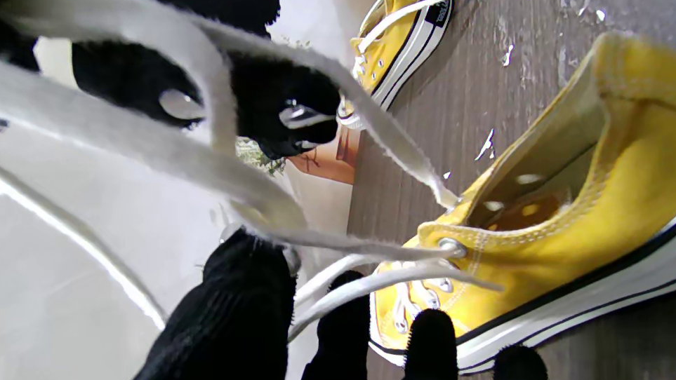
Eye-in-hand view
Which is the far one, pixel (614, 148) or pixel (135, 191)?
Pixel (135, 191), it's more distant.
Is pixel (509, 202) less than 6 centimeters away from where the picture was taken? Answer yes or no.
no
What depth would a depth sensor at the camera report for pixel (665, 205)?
9.7 centimeters or so.
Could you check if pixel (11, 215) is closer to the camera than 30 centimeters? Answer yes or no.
no
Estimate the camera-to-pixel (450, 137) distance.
Maybe 30.2 centimeters.
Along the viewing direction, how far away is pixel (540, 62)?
Somewhere near 22.5 centimeters.
